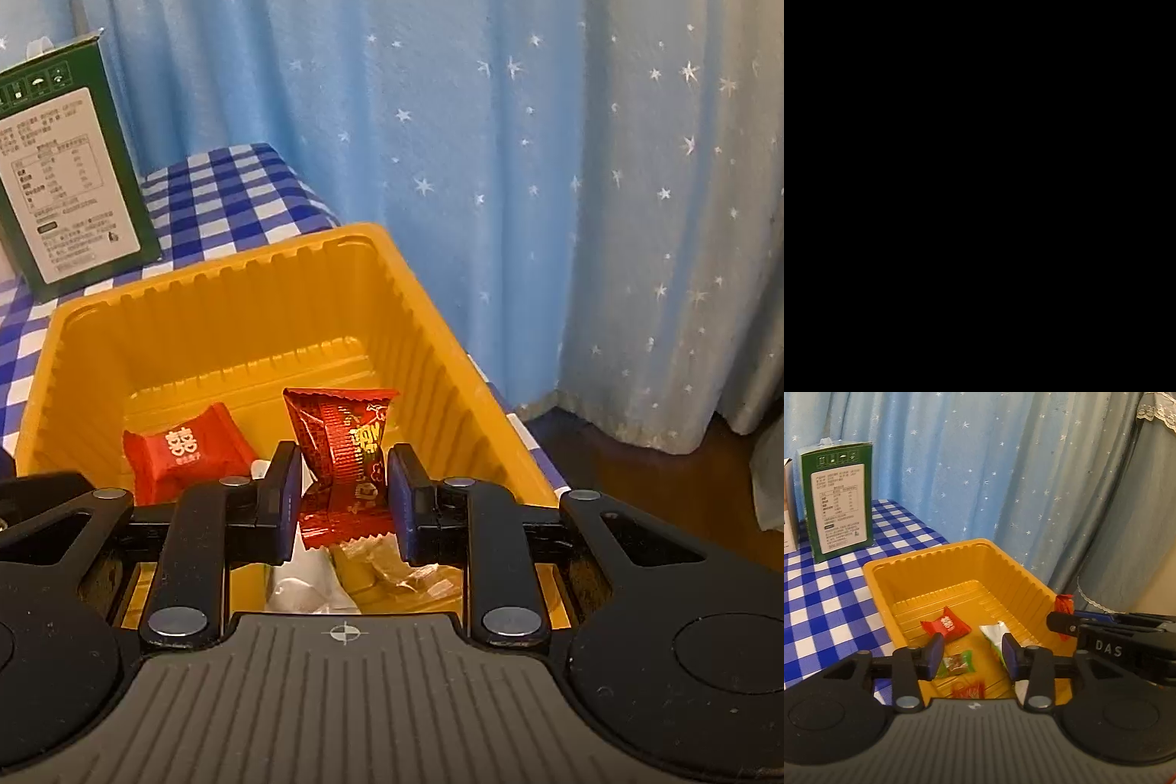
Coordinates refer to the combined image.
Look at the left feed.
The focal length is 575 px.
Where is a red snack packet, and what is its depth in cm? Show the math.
Position in the image: (347, 441)
Edge pixels: (340, 389), (340, 545)
Size in the image = 545 - 389 = 156 px
True size ≈ 3.9 cm
Depth = focal length · true size / size in the image = 575 · 3.9 / 156 = 14.4 cm
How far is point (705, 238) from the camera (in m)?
0.79
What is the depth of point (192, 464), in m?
0.27
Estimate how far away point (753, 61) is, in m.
0.61
